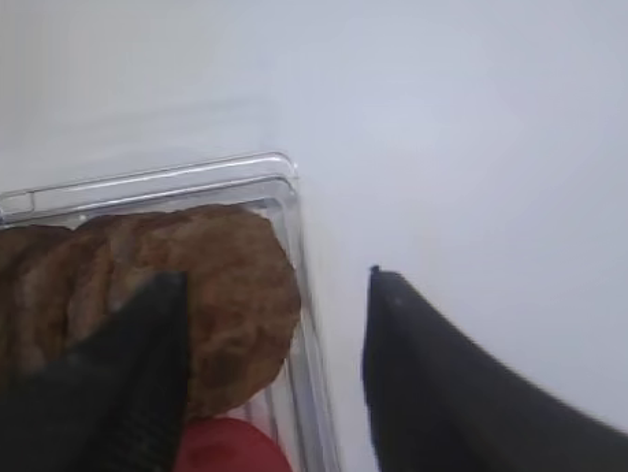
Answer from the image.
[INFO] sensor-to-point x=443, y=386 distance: 8.1 cm
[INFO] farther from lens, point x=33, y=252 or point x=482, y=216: point x=482, y=216
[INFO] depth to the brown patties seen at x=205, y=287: 28.2 cm
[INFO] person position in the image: not in view
